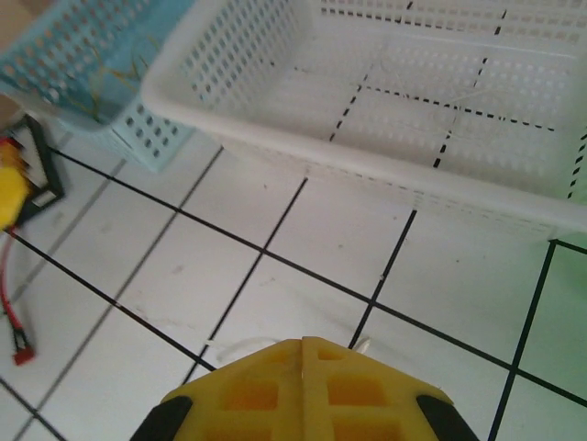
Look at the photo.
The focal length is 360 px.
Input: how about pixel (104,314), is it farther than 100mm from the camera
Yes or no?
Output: yes
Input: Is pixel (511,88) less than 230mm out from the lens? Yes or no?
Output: no
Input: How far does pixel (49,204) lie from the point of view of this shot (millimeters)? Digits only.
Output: 381
